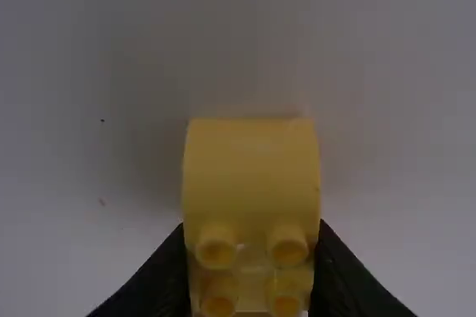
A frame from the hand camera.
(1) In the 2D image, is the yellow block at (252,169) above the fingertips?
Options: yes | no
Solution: yes
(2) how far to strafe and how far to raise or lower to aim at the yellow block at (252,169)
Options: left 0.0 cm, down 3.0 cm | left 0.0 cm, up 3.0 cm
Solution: left 0.0 cm, up 3.0 cm
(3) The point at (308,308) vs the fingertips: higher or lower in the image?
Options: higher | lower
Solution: lower
